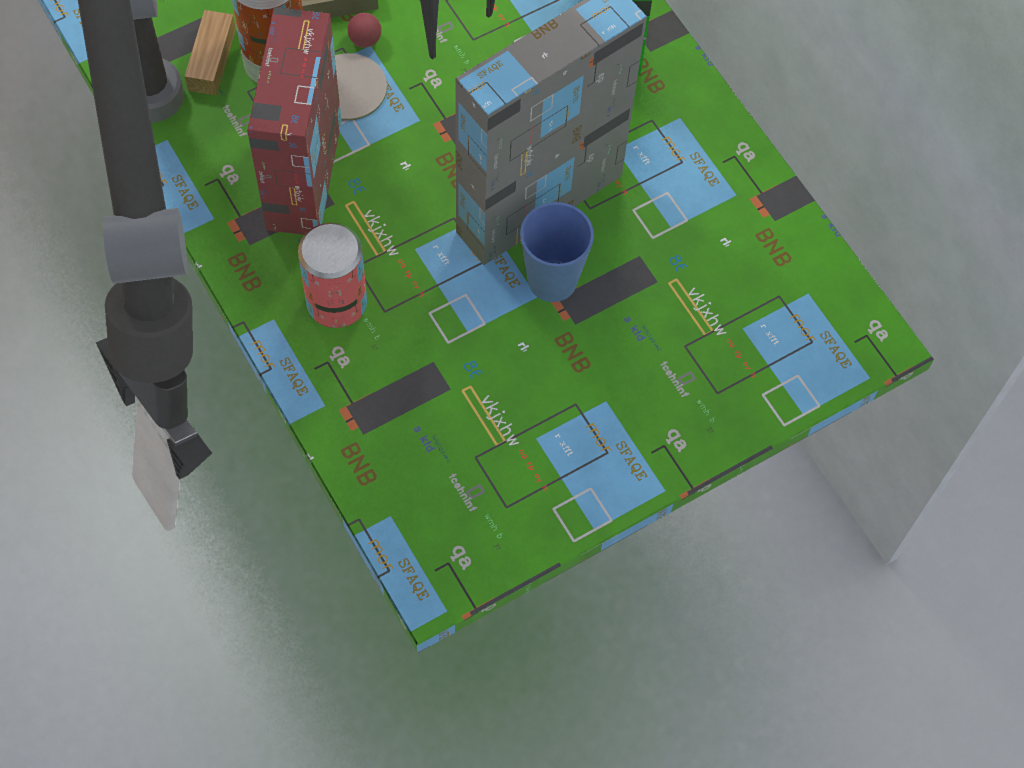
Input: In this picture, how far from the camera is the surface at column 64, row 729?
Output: 269 cm
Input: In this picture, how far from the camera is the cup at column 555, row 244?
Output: 199 cm
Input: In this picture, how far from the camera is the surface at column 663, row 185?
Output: 206 cm
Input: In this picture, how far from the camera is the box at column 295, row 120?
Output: 184 cm
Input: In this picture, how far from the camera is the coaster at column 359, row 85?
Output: 210 cm
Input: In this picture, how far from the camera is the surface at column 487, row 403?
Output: 194 cm
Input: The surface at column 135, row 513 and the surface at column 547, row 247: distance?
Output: 111 cm
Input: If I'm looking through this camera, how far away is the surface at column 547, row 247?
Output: 199 cm
